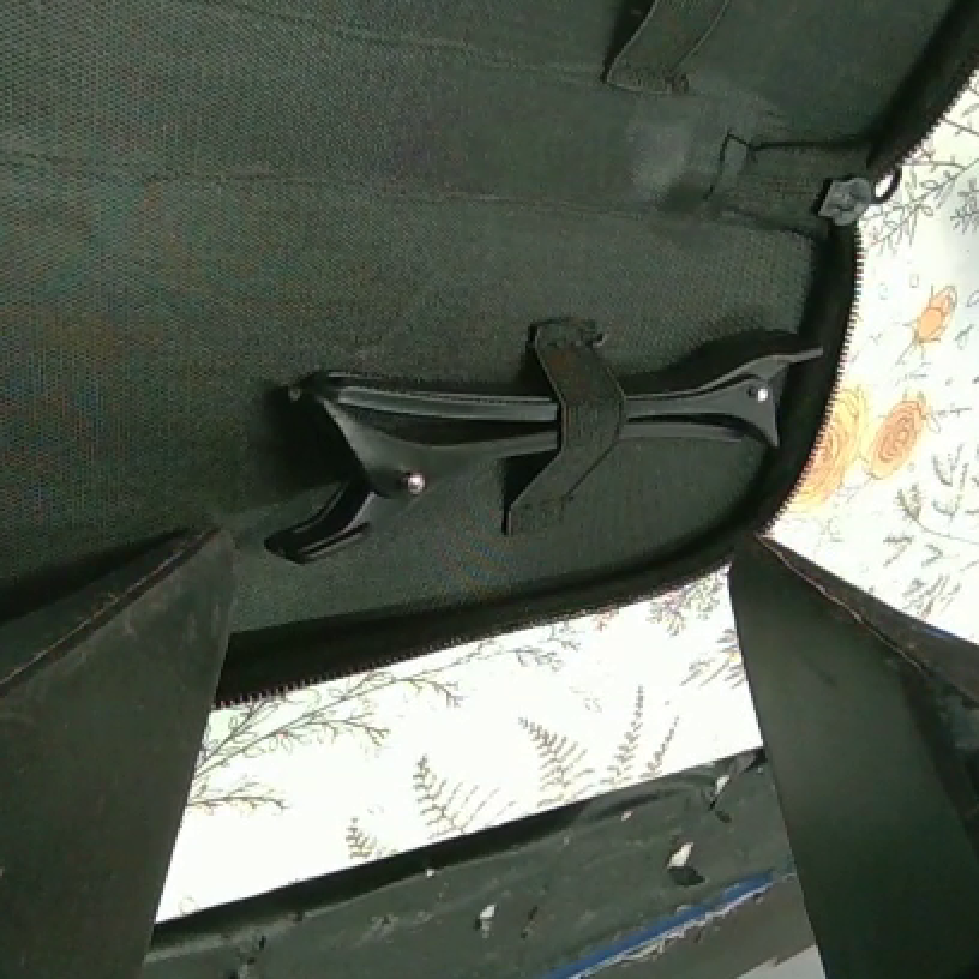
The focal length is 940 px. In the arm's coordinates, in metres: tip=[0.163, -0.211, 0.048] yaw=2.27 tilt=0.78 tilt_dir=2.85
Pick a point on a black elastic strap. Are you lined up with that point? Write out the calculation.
Black elastic strap: at (591, 397)
Where the gripper would land, going straight down: (411, 504)
Error right in the image ≈ 0.036 m
Error up in the image ≈ 0.013 m
Image right, in the arm's axes = (cos(yaw), sin(yaw)) = (cos(2.27), sin(2.27)) = (-0.644, 0.765)
Image up, in the arm's axes = (-sin(yaw), cos(yaw)) = (-0.765, -0.644)
Move = error right × image right + error up × image up = 0.036 × (-0.644, 0.765) + 0.013 × (-0.765, -0.644) = (-0.033, 0.019) m
Goal = tip + move = (0.163, -0.211) + (-0.033, 0.019) = (0.130, -0.192) m
Distance to move = √((-0.033)² + 0.019²) = 0.038 m
Lined up (within 0.02 m)? 0.038 ≥ 0.02, so no
